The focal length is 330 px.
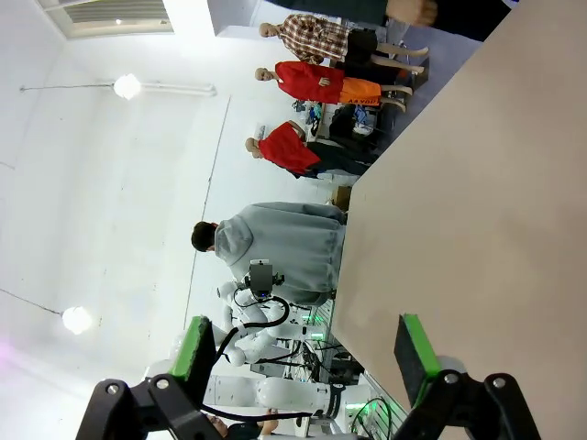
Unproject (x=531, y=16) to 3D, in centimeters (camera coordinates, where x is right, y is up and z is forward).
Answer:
(30.0, 26.7, 27.9)

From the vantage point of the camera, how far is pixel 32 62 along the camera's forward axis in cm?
333.1

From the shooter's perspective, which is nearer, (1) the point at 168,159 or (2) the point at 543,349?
(2) the point at 543,349

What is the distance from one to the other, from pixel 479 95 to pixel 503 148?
0.404ft

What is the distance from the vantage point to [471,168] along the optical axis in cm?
43.8

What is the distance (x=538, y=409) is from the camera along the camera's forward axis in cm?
21.3

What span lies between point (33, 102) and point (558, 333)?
5729mm

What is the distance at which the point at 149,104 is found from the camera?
15.148 ft

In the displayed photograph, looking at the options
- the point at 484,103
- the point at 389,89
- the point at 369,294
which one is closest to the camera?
the point at 484,103

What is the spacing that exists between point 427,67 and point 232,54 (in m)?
2.52

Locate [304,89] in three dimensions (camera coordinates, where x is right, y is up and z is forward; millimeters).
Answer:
(96, 1417, 3245)

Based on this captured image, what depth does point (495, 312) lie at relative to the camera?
1.076ft

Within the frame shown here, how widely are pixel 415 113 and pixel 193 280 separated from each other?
3.55 meters

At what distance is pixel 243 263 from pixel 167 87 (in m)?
3.98

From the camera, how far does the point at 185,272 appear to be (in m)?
4.48

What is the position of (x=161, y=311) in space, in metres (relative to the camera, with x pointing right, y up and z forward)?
(-1.893, -1.211, 4.376)

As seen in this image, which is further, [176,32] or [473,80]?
[176,32]

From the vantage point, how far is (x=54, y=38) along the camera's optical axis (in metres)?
3.59

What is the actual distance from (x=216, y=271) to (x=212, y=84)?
109.94 inches

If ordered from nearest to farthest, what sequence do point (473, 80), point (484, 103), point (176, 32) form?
1. point (484, 103)
2. point (473, 80)
3. point (176, 32)

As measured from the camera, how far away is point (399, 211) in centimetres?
73.9

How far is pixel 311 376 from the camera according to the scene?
2.26 meters
